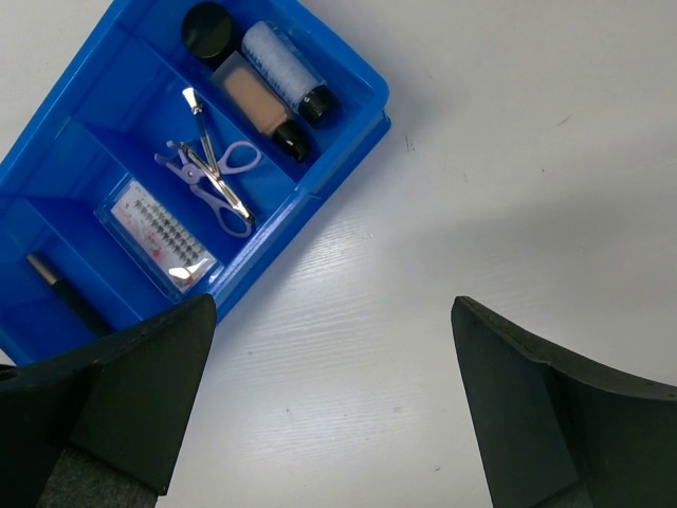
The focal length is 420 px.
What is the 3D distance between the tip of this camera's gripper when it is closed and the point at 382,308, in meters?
0.210

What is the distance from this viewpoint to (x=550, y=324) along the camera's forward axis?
0.332 m

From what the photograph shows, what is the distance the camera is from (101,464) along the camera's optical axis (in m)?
0.083

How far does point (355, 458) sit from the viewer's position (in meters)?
0.368

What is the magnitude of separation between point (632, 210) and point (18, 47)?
1.871 feet

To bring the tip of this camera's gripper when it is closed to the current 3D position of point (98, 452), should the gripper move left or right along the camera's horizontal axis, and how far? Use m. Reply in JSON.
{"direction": "left", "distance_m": 0.044}

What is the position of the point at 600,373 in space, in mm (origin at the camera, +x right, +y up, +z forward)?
(49, -24, 80)

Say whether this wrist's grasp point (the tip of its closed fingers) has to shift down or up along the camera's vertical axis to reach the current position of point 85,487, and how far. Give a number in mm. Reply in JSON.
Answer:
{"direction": "down", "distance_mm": 27}

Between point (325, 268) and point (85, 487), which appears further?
point (325, 268)

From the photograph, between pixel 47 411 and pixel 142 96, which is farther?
pixel 142 96

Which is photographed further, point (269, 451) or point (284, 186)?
point (269, 451)

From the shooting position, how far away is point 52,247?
1.322 ft

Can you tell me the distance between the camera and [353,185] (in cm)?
35.2

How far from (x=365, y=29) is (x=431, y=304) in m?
0.235

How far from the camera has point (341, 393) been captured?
0.365 metres

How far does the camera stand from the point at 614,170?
31.7cm

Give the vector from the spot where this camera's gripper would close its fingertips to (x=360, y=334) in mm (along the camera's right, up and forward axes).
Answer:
(16, -53, 210)

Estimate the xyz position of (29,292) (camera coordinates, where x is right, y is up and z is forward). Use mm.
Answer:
(-291, -38, 375)

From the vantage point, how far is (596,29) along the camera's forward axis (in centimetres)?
31.3

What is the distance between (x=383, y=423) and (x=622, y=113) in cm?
31.5

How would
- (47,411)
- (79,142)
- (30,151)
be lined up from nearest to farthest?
1. (47,411)
2. (30,151)
3. (79,142)

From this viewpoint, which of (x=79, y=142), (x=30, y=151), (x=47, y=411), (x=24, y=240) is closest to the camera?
(x=47, y=411)

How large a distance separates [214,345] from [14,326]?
0.160 m

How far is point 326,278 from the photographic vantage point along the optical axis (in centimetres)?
36.1

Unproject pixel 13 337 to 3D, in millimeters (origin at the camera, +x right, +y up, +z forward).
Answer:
(-270, -69, 331)

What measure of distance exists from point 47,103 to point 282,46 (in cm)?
18.0

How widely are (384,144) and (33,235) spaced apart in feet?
1.094
